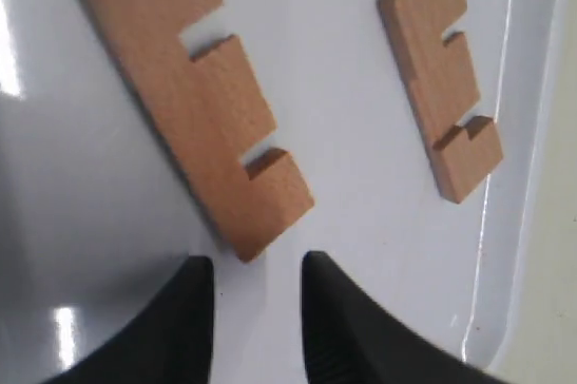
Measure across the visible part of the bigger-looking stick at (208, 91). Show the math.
True span ≈ 2.6 cm
Endpoints: (149, 121), (253, 69)
Apparent span = √((253 − 149)² + (121 − 69)²) = 116 px
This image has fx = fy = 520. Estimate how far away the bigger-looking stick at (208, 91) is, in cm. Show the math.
Distance = focal length × true span ÷ apparent span = 520 × 2.6 ÷ 116 = 11.7 cm
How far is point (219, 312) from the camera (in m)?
0.14
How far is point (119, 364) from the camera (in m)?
0.07
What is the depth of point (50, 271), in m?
0.11
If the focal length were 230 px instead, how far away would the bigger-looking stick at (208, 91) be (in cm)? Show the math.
Distance = focal length × true span ÷ apparent span = 230 × 2.6 ÷ 116 = 5.2 cm
